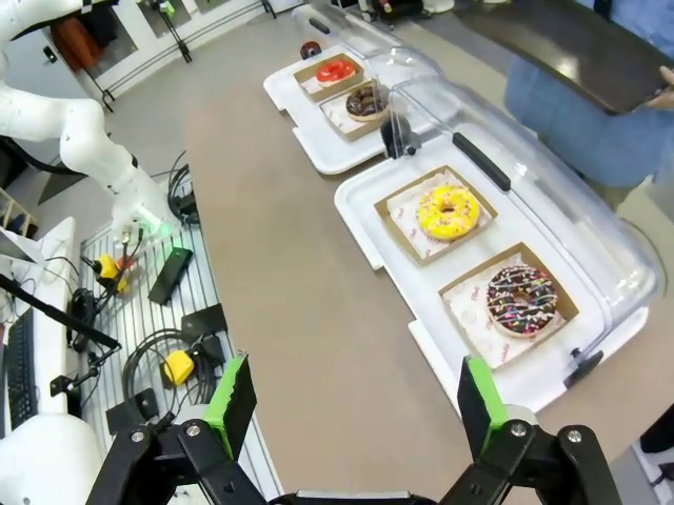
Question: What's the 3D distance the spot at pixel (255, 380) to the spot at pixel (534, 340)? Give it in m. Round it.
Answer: Roughly 0.38 metres.

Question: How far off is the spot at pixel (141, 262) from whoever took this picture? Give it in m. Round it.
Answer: Roughly 0.93 metres.

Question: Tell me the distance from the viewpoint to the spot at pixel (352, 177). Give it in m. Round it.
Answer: Roughly 0.64 metres.

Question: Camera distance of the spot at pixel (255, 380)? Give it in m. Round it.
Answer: Roughly 0.52 metres.

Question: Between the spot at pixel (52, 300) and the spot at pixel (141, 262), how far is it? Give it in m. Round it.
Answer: Roughly 0.32 metres.

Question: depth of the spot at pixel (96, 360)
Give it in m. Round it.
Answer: Roughly 0.72 metres.

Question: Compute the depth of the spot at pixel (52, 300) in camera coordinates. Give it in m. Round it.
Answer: Roughly 0.88 metres.

